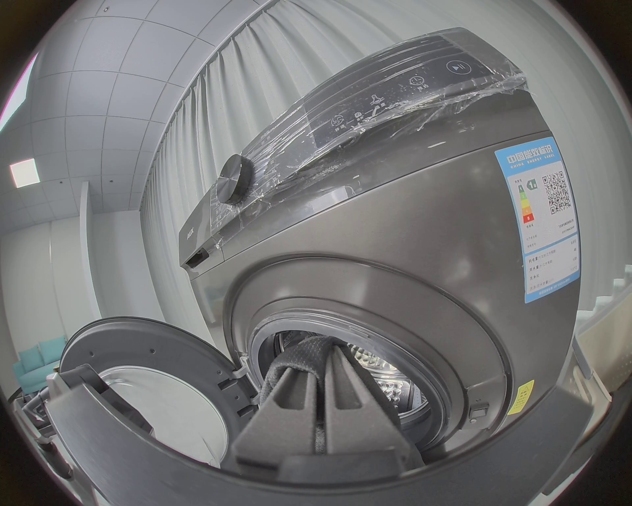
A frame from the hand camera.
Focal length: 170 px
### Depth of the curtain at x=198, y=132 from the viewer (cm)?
107.2

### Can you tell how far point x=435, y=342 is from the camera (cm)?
11.9

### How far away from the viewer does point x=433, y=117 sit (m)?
0.082

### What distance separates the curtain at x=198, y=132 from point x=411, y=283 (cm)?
177.1

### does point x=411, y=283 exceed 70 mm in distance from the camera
yep

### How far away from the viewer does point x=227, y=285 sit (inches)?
9.6

